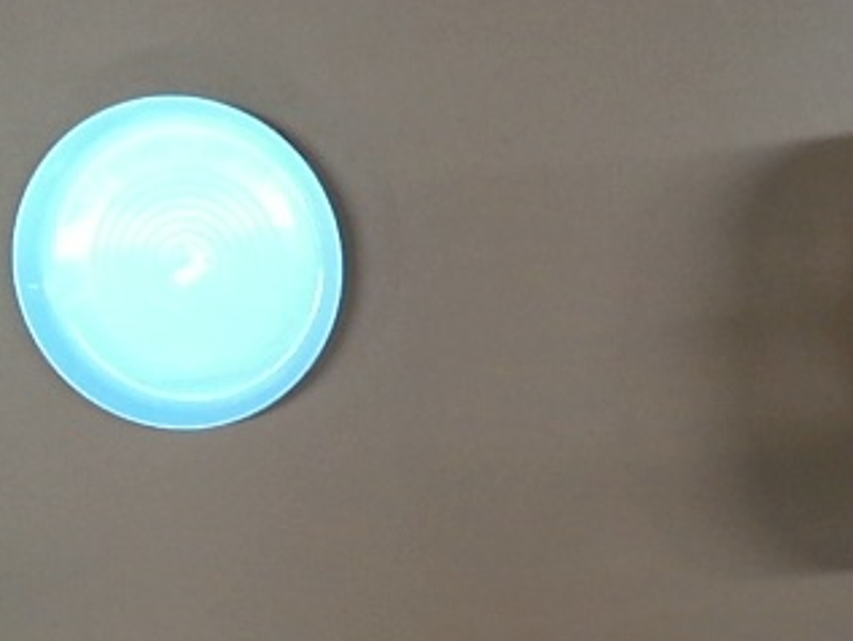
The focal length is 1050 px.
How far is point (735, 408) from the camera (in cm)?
61.8
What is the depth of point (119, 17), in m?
0.578
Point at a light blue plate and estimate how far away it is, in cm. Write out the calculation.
Position in the image: (178, 243)
Edge pixels: (177, 98), (177, 429)
Size in pixels = 429 - 98 = 331 px
Physical size ≈ 18.6 cm
Distance from the camera = focal length · physical size / size in pixels = 1050 · 18.6 / 331 = 59.0 cm
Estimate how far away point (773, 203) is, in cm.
60.0
